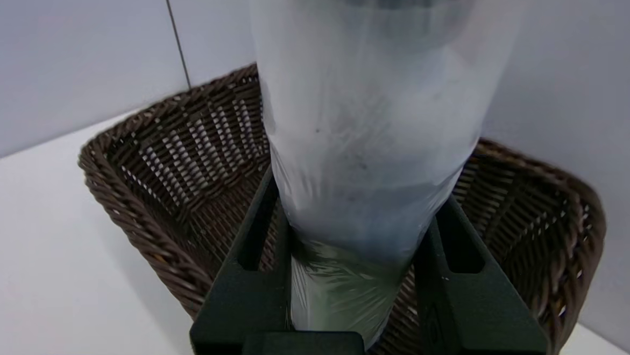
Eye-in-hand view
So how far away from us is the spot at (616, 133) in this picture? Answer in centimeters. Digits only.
19.1
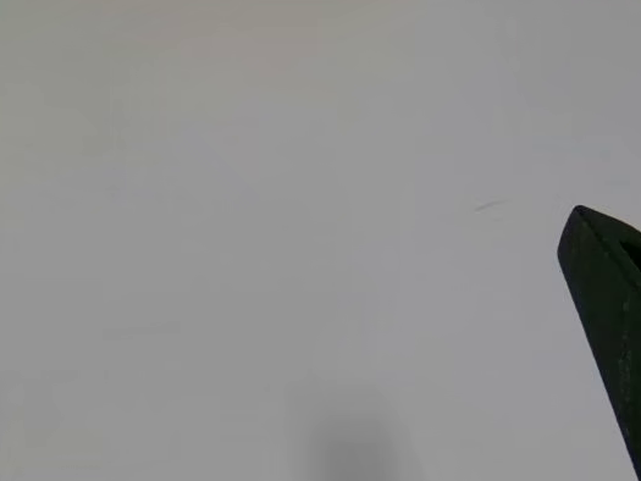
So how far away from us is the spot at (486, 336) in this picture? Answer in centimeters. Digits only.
23.5
